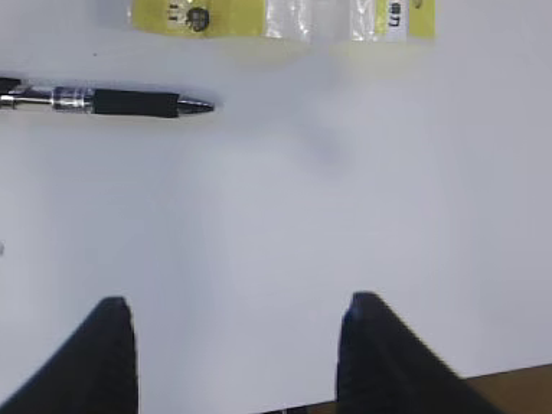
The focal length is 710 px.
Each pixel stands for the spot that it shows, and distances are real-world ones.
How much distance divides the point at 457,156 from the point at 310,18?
9.0cm

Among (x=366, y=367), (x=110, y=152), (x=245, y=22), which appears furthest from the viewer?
(x=110, y=152)

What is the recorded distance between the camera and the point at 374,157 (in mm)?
320

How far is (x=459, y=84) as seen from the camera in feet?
1.04

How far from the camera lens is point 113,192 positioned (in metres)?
0.32

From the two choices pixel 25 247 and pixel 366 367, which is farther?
pixel 25 247

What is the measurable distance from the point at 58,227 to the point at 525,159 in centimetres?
21.3

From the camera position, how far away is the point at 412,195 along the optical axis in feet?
1.05

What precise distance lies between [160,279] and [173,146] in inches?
2.43

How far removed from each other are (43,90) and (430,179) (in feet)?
0.58

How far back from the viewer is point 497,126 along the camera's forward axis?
0.32 m

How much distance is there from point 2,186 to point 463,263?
213 millimetres

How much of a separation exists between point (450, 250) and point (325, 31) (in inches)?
4.45

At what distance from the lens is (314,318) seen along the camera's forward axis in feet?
1.08

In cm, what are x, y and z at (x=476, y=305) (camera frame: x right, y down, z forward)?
(8.9, 4.4, 32.7)

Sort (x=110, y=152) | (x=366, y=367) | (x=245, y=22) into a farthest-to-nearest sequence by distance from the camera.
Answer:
(x=110, y=152), (x=245, y=22), (x=366, y=367)

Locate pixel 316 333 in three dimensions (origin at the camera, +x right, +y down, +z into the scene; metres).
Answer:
(0.018, 0.058, 0.329)

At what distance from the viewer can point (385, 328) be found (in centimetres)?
10.4

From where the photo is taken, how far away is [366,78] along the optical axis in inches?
12.44

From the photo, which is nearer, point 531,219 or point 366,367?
point 366,367

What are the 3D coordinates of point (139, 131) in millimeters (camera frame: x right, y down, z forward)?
(-63, -34, 320)

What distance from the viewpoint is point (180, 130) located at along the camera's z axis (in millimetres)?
319

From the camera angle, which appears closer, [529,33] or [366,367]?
[366,367]
